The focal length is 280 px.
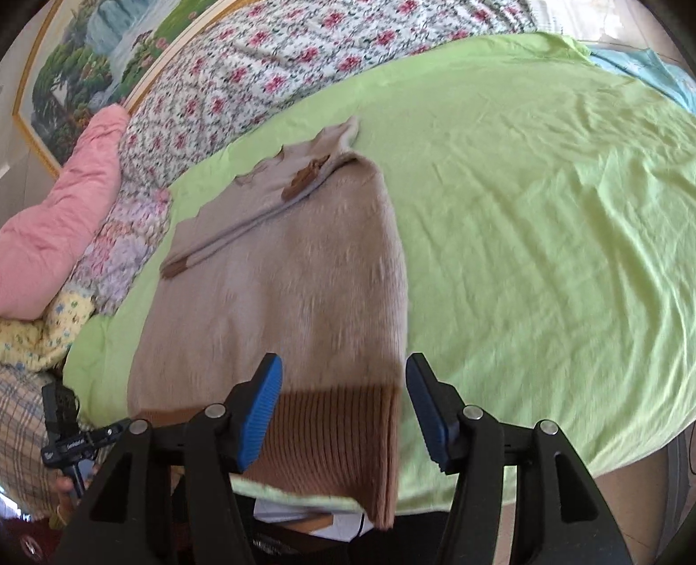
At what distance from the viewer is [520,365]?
11.6 centimetres

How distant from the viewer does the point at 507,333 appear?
12.9cm

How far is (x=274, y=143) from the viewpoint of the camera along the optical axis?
59.1 centimetres

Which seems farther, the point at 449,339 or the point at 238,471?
the point at 449,339

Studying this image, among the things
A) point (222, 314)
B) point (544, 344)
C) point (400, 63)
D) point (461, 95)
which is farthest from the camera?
point (400, 63)

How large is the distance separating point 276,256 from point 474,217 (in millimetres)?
197

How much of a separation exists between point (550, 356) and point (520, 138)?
226mm

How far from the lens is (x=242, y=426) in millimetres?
68

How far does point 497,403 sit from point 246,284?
0.839 feet

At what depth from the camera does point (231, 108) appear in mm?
568

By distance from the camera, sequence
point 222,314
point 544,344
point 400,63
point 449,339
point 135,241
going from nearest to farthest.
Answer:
point 544,344 < point 449,339 < point 222,314 < point 400,63 < point 135,241

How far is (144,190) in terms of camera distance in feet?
2.379

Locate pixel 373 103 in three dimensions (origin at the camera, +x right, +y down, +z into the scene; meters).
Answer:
(0.054, -0.376, 0.485)

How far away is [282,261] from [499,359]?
0.211 m

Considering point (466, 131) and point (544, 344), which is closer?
point (544, 344)

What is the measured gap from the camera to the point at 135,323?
0.456m

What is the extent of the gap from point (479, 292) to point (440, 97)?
398 millimetres

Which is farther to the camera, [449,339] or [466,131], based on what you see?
[466,131]

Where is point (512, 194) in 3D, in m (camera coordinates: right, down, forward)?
(0.128, -0.069, 0.177)

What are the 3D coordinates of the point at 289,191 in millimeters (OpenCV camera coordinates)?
(-80, -124, 356)

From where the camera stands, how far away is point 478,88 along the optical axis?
336 mm

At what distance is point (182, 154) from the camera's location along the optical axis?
0.665 m

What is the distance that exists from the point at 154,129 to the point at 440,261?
884 mm
